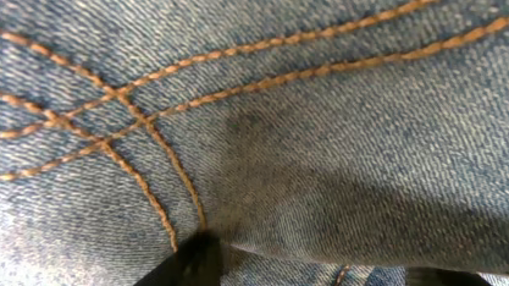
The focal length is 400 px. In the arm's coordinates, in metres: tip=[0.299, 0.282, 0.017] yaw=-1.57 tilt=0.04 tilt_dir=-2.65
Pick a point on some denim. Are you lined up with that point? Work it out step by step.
Denim: pixel (490, 154)
Going straight down, the gripper lands at: (310, 256)
Gap right in the picture ~ 0.031 m
Gap up in the picture ~ 0.036 m
Picture right, in the arm's axes = (cos(yaw), sin(yaw)) = (cos(-1.57), sin(-1.57)) = (0.001, -1.000)
Picture up, in the arm's axes = (-sin(yaw), cos(yaw)) = (1.000, 0.001)
Move = gap right * picture right + gap up * picture up = 0.031 * (0.001, -1.000) + 0.036 * (1.000, 0.001) = (0.036, -0.031) m
New position = tip + move = (0.299, 0.282) + (0.036, -0.031) = (0.335, 0.251) m
Length of the move = sqrt(0.036**2 + (-0.031)**2) = 0.048 m
Lined up (within 0.02 m)? 0.048 >= 0.02, so no
